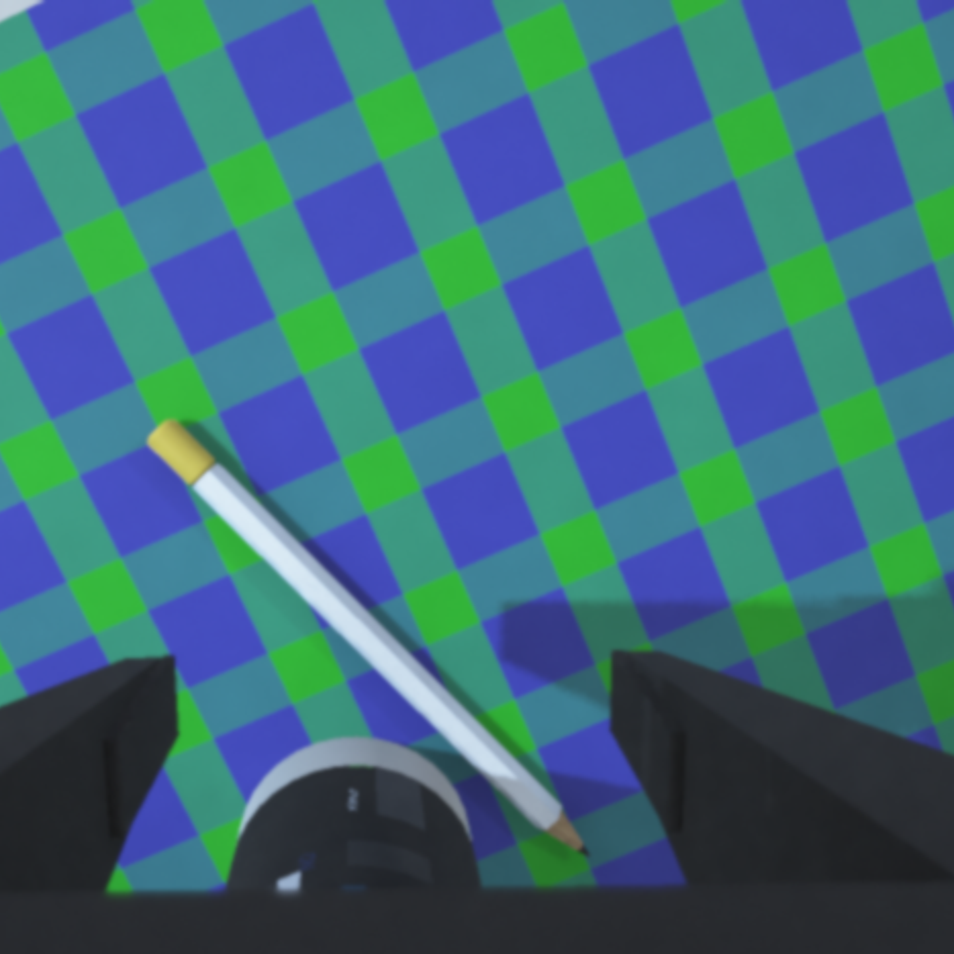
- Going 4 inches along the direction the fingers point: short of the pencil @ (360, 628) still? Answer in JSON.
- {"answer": false}
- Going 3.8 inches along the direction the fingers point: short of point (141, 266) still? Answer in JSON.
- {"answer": false}
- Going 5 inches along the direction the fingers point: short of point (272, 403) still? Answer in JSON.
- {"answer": false}
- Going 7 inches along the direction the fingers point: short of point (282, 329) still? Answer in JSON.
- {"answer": false}
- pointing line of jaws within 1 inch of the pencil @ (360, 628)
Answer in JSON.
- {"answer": true}
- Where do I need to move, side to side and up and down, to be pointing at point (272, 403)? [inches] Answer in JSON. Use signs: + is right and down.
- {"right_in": -1.1, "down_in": -1.6}
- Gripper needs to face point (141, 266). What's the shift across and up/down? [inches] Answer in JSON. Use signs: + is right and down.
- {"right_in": -2.2, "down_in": -2.8}
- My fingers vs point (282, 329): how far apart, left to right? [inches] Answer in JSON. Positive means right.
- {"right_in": -1.0}
